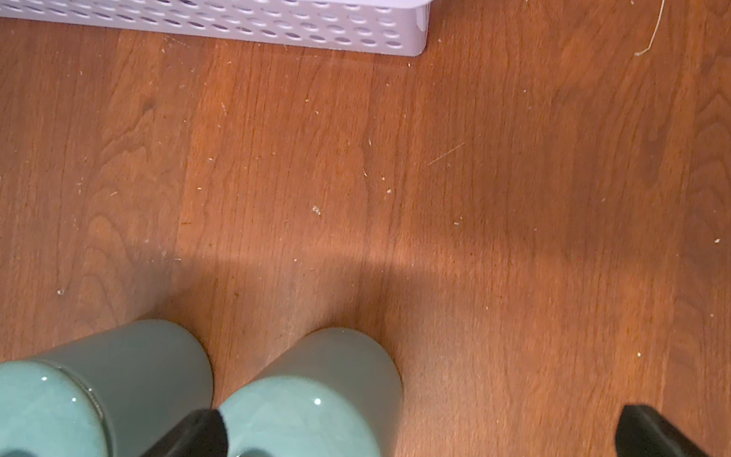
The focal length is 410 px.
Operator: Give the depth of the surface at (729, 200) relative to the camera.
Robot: 0.209 metres.
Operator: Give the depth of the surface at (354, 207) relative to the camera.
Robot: 0.252 metres.
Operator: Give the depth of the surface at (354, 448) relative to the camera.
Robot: 0.163 metres.
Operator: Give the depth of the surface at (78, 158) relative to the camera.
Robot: 0.285 metres.
